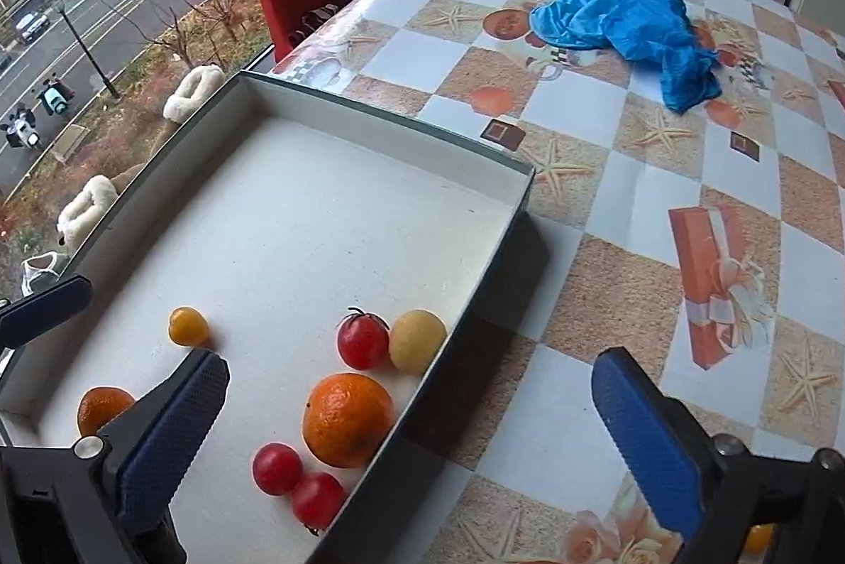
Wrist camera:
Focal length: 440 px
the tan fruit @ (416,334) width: 0.022 m
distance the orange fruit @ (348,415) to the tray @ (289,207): 0.135 m
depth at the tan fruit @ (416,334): 0.176 m
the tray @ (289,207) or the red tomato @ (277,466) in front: The red tomato
